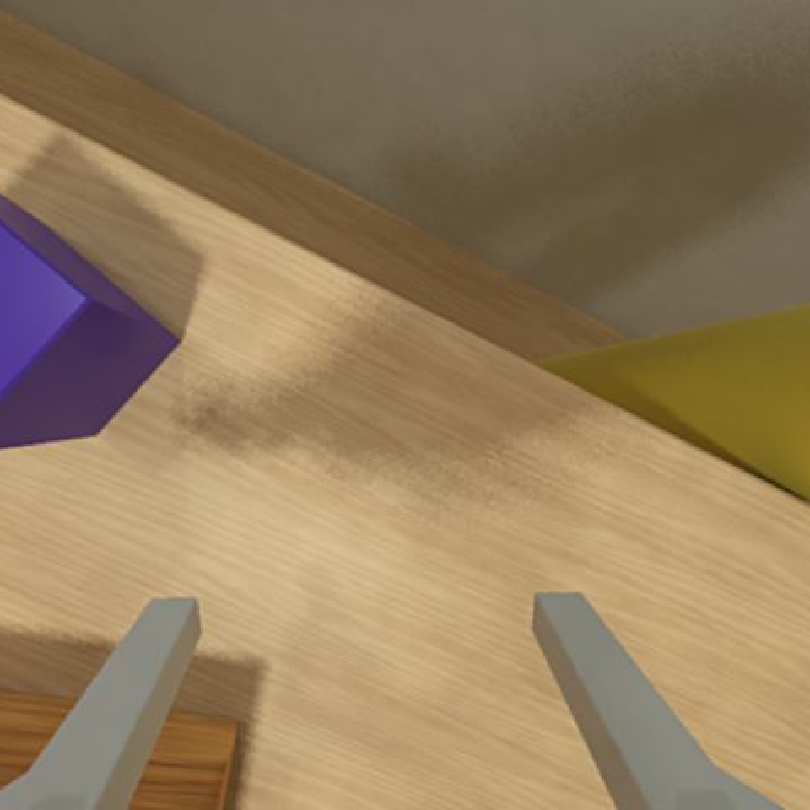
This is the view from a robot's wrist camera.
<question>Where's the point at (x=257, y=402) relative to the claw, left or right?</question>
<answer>left</answer>
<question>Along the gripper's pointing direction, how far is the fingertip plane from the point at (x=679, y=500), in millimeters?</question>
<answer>roughly 89 mm</answer>
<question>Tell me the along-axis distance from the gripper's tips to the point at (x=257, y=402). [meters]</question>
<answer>roughly 0.087 m</answer>
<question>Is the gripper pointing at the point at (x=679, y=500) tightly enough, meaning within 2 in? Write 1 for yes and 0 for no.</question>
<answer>0</answer>
